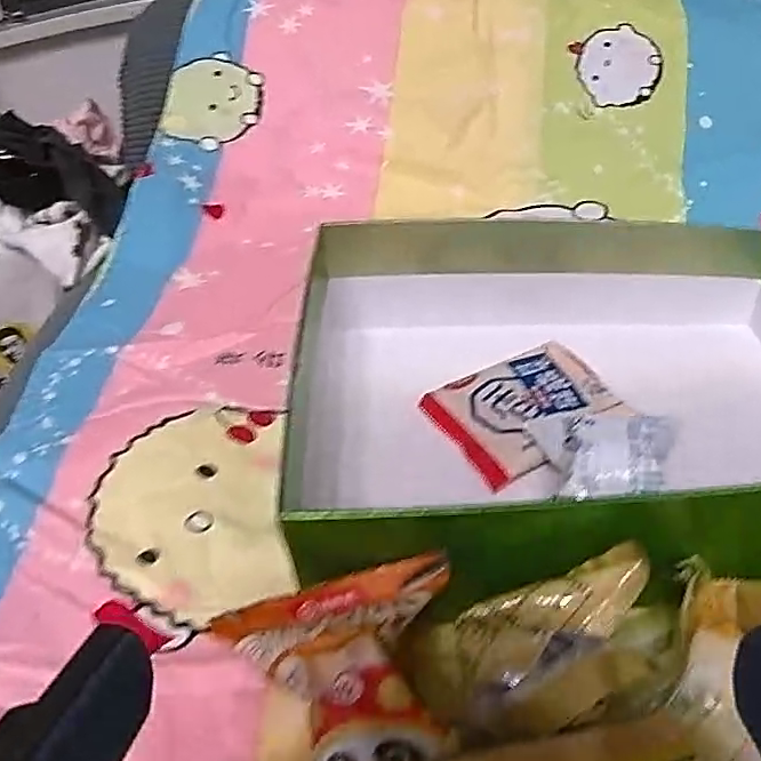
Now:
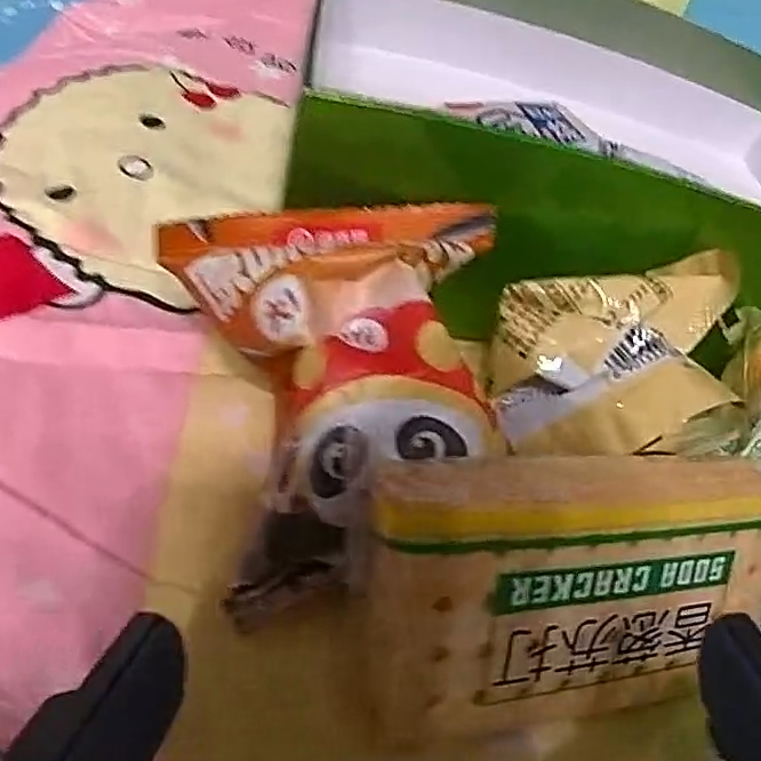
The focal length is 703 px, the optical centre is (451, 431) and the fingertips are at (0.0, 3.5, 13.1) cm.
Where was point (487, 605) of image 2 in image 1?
out of view
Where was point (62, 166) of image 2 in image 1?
[144, 532]
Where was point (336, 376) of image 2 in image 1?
[332, 719]
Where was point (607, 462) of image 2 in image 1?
[532, 747]
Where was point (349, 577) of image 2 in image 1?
out of view
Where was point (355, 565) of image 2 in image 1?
out of view
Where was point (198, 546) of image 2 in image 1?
out of view
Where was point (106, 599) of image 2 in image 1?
out of view
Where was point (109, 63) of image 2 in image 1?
[164, 414]
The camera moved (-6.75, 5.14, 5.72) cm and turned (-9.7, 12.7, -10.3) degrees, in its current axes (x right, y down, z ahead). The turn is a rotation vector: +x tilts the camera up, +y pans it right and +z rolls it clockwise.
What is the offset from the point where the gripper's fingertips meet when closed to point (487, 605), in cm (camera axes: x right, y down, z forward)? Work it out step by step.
In image 1: out of view, so can't triangulate
Estimated depth ≈ 12.8 cm
Right of the camera = (x - centre x) * depth / focal length = (487 - 451) * 12.8 / 703 = 0.7 cm
Down from the camera = (y - centre y) * depth / focal length = (605 - 431) * 12.8 / 703 = 3.2 cm
Offset = (right, down, depth) - fingertips = (0.7, 3.2, 12.8) - (0.0, 3.5, 13.1) = (0.7, -0.3, -0.3) cm
If I closed now, would that point be between the fingertips? yes
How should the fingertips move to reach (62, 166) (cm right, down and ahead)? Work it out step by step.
In image 1: (144, 532)
Lens distortion: too large to triangulate
Estimated depth ≈ 18.6 cm
Right of the camera ≈ -12.3 cm
Down from the camera ≈ -8.4 cm
Offset = (right, down, depth) - fingertips = (-12.3, -8.4, 18.6) - (0.0, 3.5, 13.1) = (-12.3, -11.9, 5.5) cm
If I closed now, would that point be between the fingertips? no
